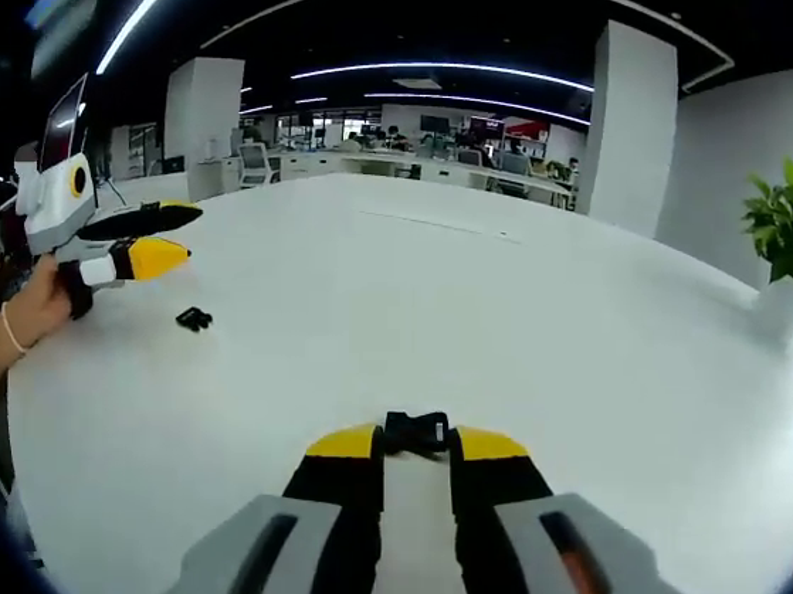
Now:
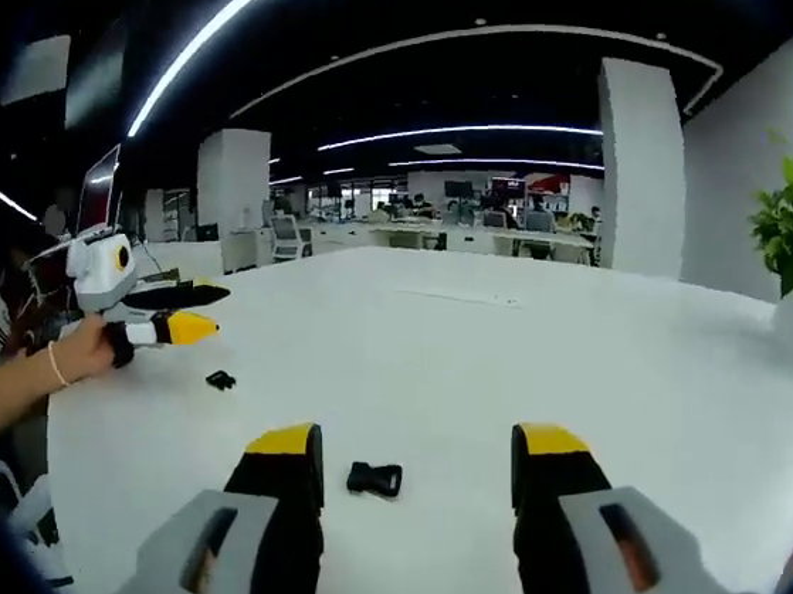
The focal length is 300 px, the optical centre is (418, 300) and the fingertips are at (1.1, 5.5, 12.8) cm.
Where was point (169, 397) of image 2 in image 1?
[136, 346]
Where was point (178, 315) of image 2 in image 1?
[141, 243]
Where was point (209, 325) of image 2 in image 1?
[178, 252]
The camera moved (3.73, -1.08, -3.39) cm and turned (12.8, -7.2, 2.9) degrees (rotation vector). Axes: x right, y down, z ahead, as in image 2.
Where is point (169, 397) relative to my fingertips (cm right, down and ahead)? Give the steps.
In image 1: (136, 346)
Lens distortion: too large to triangulate
Depth ≈ 19.0 cm
Right of the camera ≈ -22.6 cm
Down from the camera ≈ 8.8 cm
From the fingertips = (right, down, depth) − fingertips = (-22.6, 8.8, 19.0) − (1.1, 5.5, 12.8) = (-23.7, 3.3, 6.2) cm
Is that point where the fingertips would close? no
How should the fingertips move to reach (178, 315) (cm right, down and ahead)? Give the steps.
In image 1: (141, 243)
Lens distortion: too large to triangulate
Depth ≈ 21.7 cm
Right of the camera ≈ -22.9 cm
Down from the camera ≈ 1.4 cm
From the fingertips = (right, down, depth) − fingertips = (-22.9, 1.4, 21.7) − (1.1, 5.5, 12.8) = (-24.0, -4.1, 8.9) cm
Is that point where the fingertips would close? no
